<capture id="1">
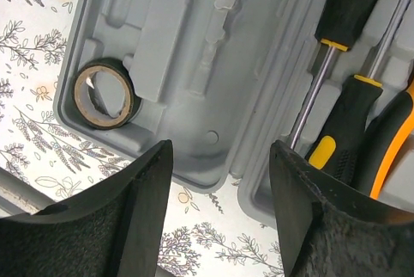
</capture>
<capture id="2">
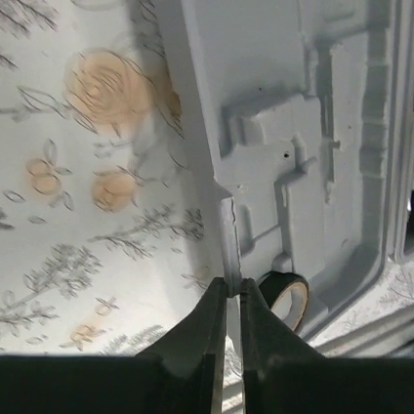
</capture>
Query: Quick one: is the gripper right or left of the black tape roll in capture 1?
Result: right
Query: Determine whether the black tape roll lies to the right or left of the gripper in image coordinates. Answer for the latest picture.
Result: right
